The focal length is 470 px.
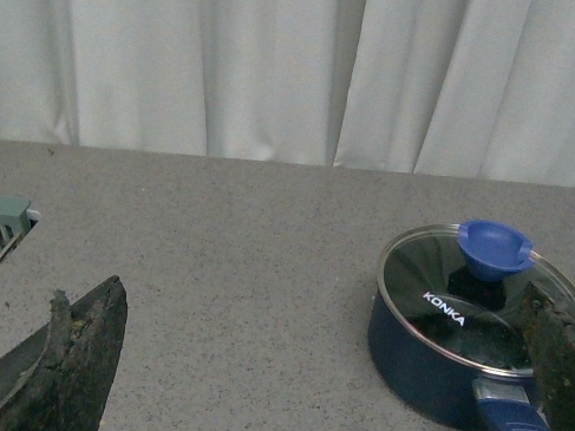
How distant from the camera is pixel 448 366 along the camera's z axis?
0.34 metres

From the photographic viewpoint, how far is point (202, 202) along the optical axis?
0.63 metres

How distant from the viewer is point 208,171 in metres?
0.69

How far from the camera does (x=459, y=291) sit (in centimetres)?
38.2

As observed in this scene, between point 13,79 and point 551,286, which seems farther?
point 13,79

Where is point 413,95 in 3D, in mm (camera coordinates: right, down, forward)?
(180, -172, 674)

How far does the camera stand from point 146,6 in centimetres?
61.1

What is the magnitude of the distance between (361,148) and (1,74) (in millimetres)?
543

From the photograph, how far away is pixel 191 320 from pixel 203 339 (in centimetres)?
2.7

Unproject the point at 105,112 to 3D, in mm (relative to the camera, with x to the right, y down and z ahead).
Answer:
(-276, -156, 703)

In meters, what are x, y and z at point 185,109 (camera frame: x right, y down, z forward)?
(-0.150, -0.156, 0.687)

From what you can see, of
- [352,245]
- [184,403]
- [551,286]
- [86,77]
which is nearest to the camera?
[184,403]

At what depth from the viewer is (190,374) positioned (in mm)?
405

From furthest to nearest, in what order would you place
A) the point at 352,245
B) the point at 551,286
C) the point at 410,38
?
the point at 410,38 > the point at 352,245 > the point at 551,286

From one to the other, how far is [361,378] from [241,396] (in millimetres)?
107

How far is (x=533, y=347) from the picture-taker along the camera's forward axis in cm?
9.6

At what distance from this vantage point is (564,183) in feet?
2.44

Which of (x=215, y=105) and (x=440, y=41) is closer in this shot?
(x=440, y=41)

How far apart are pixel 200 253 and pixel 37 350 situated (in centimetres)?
47.1

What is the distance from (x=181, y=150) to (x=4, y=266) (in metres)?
0.31

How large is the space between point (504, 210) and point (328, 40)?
34.1 cm

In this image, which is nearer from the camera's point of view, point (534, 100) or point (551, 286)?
point (551, 286)

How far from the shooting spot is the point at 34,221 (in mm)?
597
